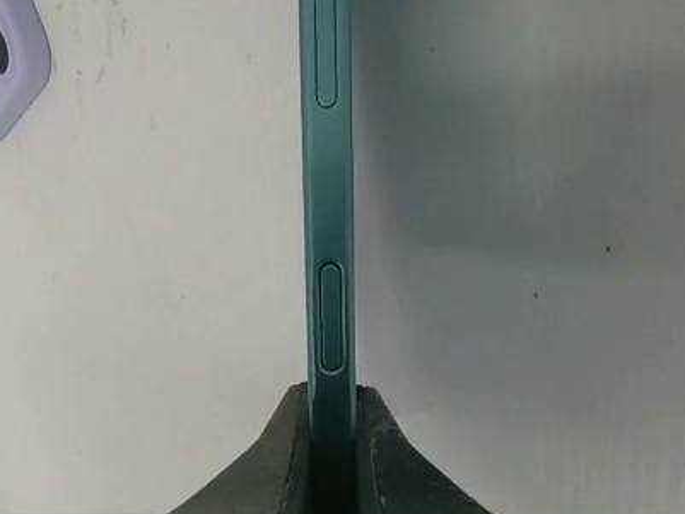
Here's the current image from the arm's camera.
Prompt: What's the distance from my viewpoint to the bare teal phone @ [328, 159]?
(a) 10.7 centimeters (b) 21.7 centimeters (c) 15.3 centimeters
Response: a

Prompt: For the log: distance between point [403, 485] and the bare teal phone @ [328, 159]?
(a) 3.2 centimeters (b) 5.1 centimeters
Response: b

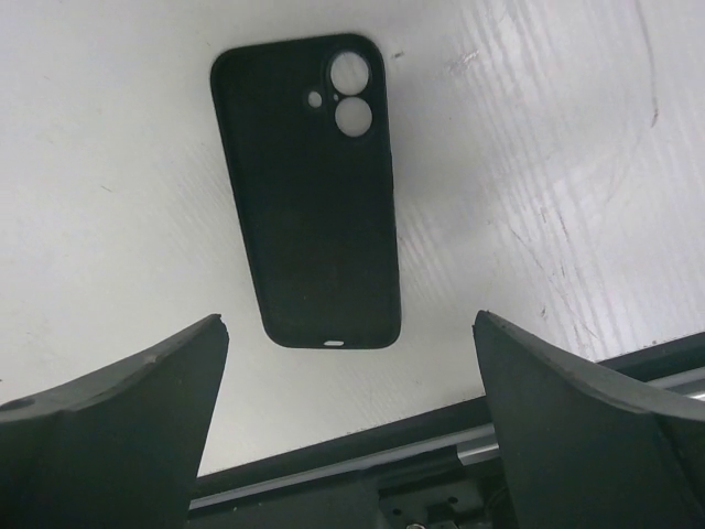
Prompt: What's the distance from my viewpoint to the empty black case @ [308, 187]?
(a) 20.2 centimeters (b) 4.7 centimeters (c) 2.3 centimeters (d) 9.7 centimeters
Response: a

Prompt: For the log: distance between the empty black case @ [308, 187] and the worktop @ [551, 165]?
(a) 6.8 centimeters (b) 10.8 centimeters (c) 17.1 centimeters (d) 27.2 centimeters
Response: b

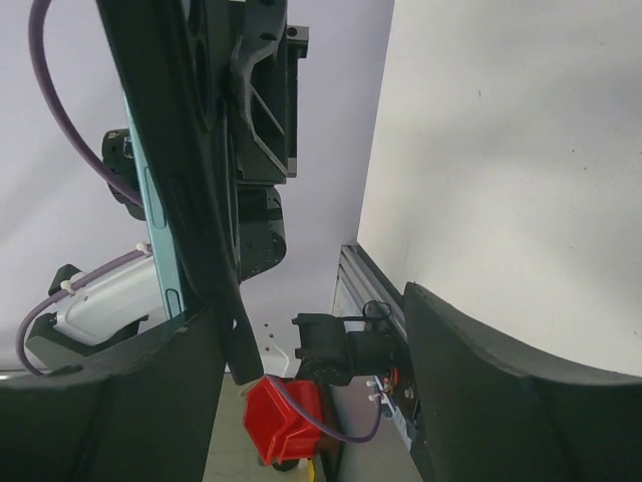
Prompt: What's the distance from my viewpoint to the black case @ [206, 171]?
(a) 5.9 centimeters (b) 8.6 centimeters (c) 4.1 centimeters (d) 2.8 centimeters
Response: b

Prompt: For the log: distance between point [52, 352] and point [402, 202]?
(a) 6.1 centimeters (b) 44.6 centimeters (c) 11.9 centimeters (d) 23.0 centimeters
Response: b

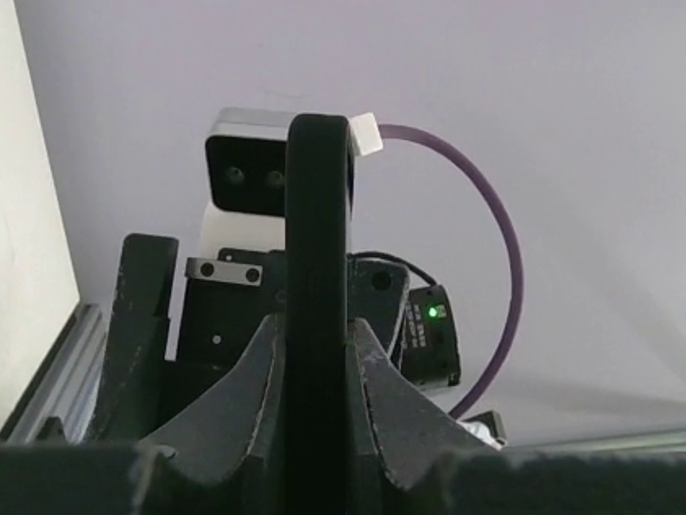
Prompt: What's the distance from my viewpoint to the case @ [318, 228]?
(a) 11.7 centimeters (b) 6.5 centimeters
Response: a

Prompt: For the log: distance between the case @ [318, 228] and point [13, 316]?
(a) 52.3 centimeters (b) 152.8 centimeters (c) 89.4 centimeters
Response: a

